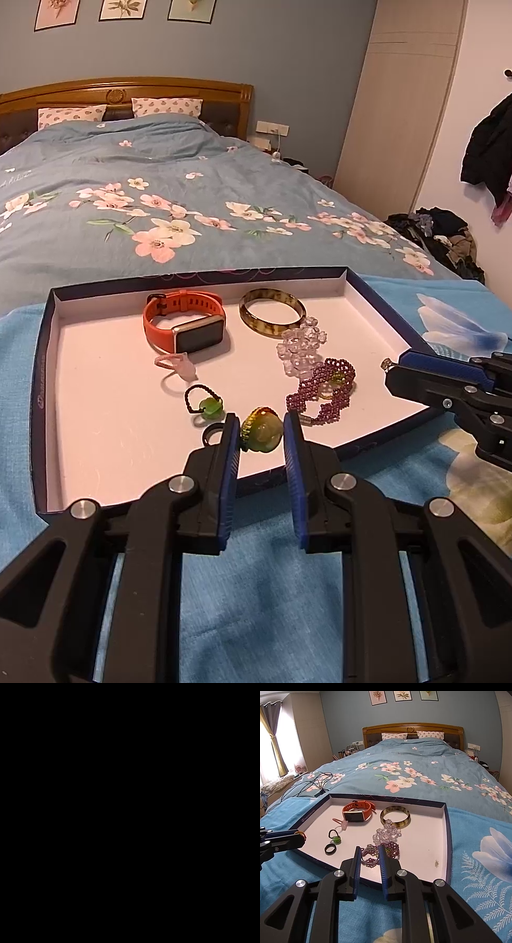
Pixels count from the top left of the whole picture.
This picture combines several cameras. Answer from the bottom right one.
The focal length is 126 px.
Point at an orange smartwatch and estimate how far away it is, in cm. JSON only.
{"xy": [357, 813], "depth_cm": 25.0}
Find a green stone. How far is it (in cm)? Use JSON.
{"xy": [337, 839], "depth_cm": 22.1}
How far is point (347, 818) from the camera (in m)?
0.259
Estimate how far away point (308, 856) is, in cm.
17.6
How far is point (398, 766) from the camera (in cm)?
71.2
